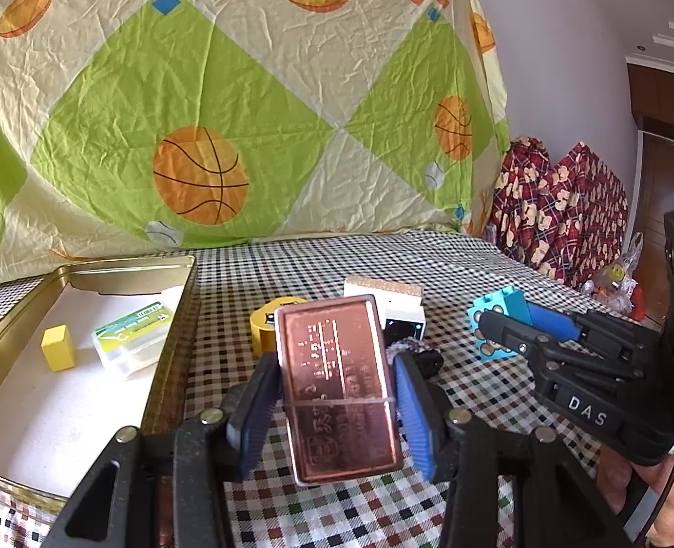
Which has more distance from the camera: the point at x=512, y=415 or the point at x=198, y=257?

The point at x=198, y=257

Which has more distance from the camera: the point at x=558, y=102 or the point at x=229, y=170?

The point at x=558, y=102

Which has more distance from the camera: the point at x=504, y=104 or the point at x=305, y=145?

The point at x=504, y=104

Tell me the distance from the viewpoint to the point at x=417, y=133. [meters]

0.562 m

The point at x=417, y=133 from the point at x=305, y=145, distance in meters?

0.255 m

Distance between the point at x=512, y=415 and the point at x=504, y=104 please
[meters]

0.757 m

